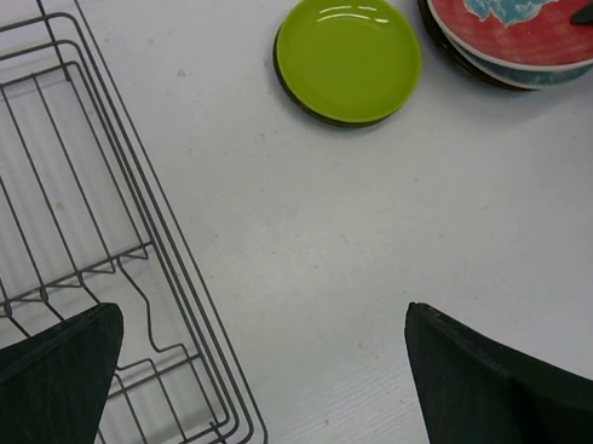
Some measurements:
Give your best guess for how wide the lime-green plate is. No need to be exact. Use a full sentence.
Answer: The lime-green plate measures 6 in across.
